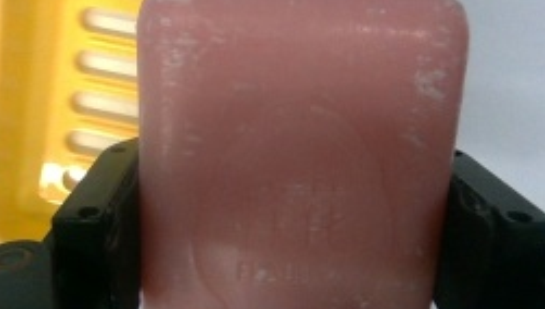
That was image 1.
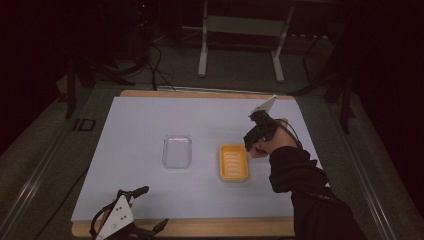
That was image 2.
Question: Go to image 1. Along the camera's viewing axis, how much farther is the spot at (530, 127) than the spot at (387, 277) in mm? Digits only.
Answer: 140

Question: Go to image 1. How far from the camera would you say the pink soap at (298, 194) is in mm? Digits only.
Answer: 68

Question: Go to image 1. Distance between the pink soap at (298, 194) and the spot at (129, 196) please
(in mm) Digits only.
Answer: 27

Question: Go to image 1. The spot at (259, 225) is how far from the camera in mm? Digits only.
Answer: 70

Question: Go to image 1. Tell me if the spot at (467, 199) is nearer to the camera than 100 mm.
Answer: yes

